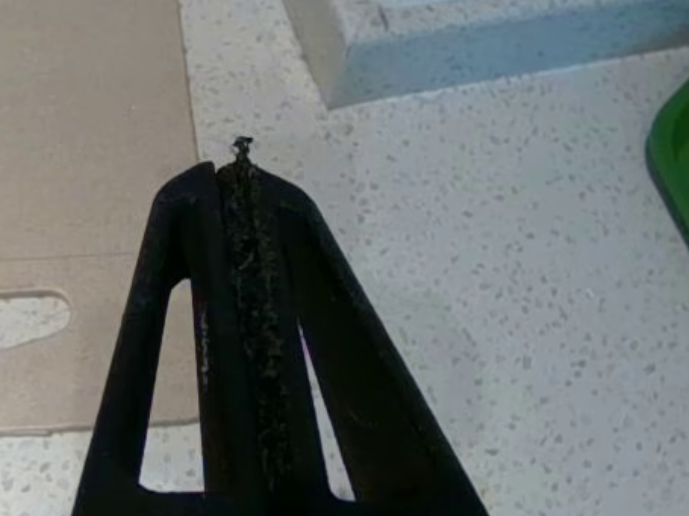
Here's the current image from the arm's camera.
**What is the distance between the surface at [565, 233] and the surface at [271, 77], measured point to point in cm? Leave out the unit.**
12.8

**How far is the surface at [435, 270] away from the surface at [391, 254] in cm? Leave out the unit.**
1.7

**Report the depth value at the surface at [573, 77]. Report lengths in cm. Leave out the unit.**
43.0

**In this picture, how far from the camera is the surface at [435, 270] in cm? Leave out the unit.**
37.3

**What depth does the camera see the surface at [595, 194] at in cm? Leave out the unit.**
40.7

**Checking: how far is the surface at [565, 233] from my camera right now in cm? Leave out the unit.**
39.6

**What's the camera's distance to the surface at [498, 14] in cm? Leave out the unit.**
38.2

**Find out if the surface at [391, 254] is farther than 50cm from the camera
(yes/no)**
no

